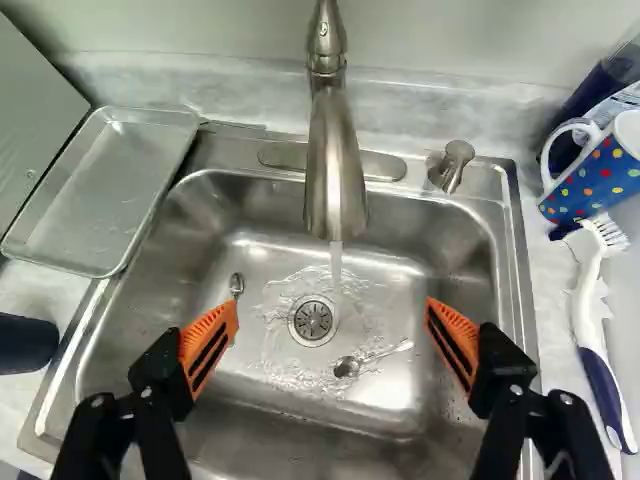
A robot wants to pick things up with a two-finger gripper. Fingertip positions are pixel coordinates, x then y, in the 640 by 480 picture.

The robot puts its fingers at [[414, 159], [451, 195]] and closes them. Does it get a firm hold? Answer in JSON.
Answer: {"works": false, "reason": "misses"}

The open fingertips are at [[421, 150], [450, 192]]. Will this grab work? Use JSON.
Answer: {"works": false, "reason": "slips"}

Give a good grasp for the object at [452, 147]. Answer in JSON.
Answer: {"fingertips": [[433, 155], [470, 174]]}

